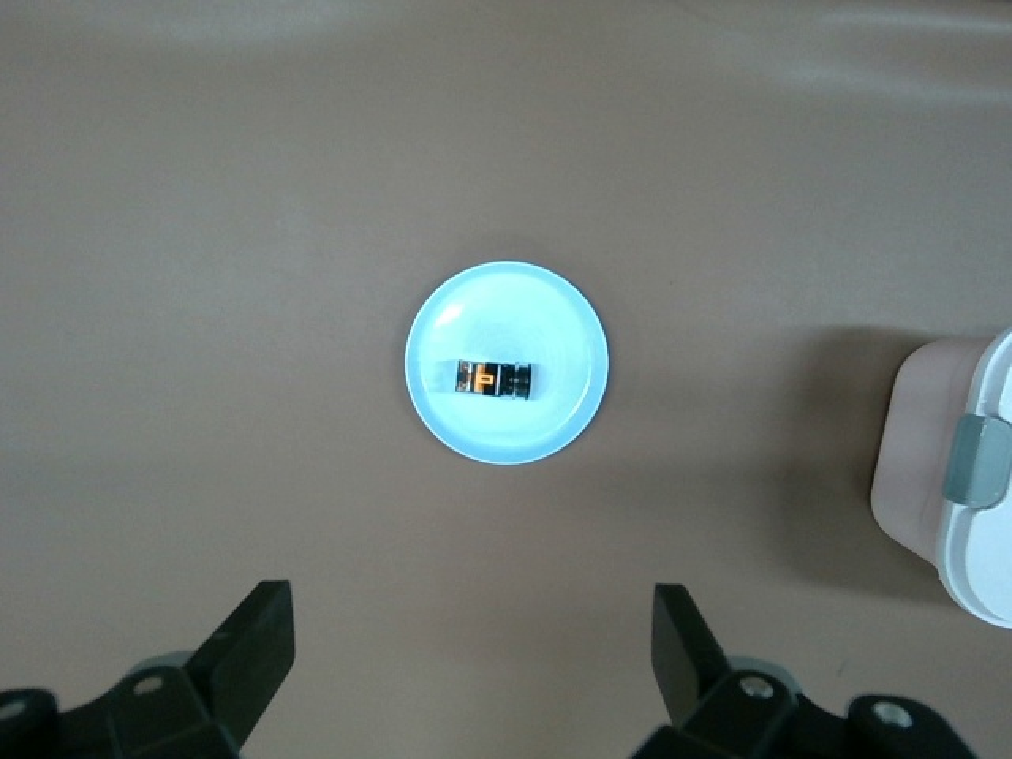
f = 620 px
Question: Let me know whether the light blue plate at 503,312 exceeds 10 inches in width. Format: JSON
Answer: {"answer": false}

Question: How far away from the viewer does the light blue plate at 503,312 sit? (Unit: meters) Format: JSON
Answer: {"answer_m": 0.572}

